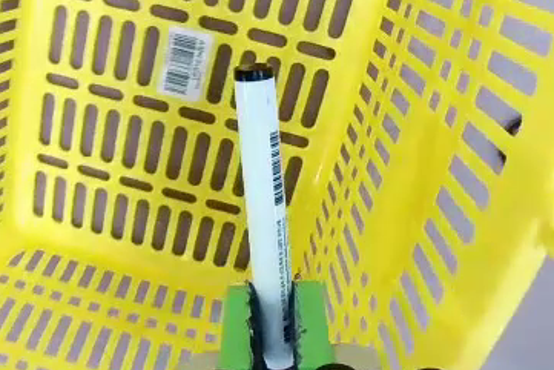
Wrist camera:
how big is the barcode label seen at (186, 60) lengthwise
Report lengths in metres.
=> ~0.038 m
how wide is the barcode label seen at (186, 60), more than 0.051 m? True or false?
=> False
